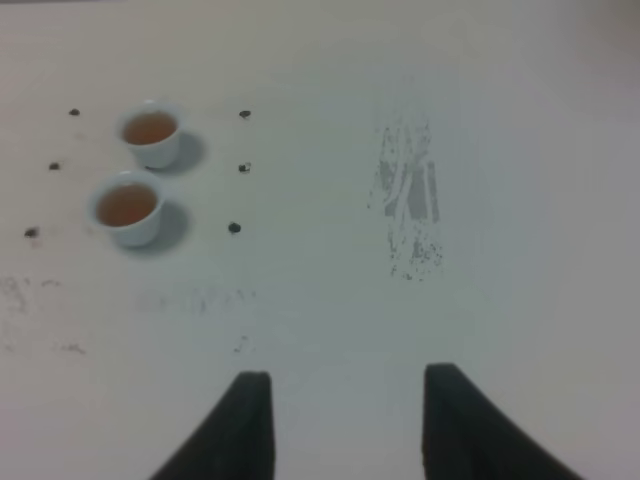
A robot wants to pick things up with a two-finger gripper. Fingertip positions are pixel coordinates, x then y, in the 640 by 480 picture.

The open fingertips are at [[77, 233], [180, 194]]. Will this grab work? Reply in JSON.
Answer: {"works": true}

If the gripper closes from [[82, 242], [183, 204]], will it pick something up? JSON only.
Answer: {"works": true}

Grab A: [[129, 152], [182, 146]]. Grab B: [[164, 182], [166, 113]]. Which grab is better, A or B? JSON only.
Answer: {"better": "B", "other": "too_narrow"}

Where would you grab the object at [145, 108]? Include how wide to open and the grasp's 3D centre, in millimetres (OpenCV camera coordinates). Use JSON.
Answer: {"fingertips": [[110, 160], [200, 135]], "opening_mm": 78, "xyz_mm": [-138, -82, 515]}

